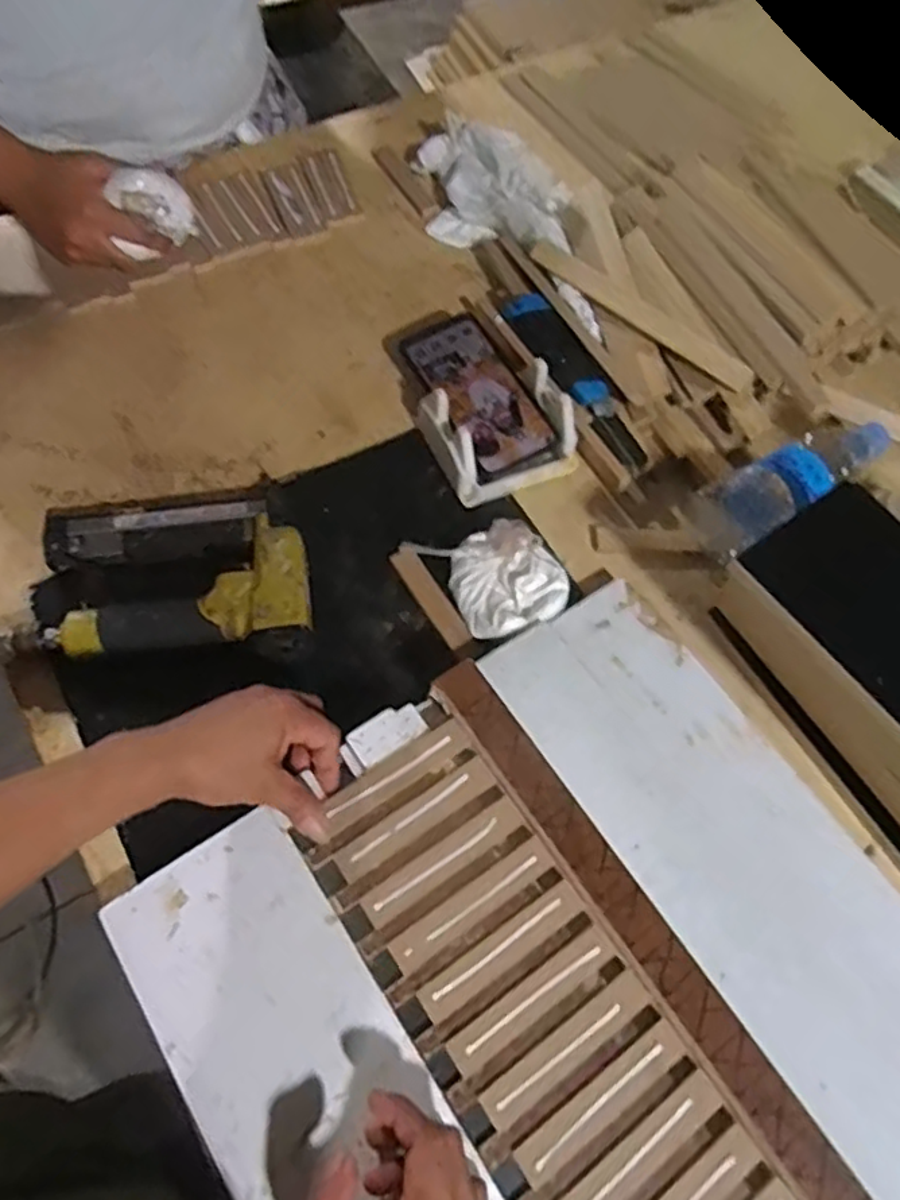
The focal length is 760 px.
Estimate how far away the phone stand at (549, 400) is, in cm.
64.5
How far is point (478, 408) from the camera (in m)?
0.65
